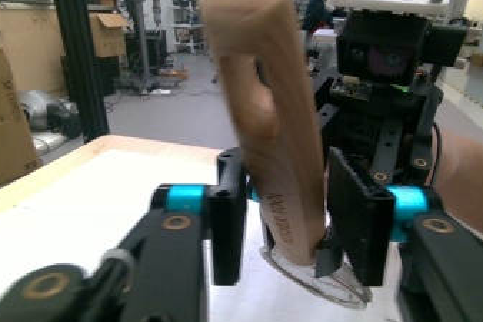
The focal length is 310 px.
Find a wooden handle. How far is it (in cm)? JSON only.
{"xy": [249, 16], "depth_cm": 7.5}
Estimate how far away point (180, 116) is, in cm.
265.9
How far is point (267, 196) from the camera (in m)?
0.110
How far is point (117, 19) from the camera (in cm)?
304.8
